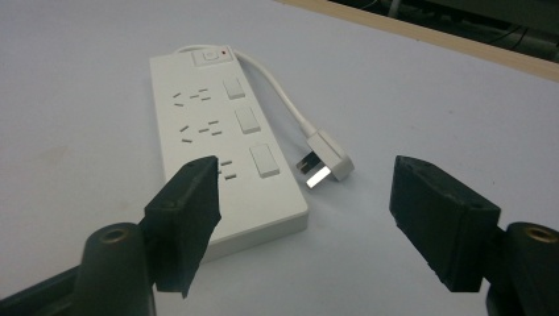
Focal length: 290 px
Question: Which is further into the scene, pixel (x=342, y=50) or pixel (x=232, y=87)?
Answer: Pixel (x=342, y=50).

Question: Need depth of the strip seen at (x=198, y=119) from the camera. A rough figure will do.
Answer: 0.23 m.

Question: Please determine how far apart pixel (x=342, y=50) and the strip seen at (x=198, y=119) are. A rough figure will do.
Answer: 0.21 m.

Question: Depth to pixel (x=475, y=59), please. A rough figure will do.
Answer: 0.34 m.

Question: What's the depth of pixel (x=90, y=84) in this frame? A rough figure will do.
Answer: 0.30 m.

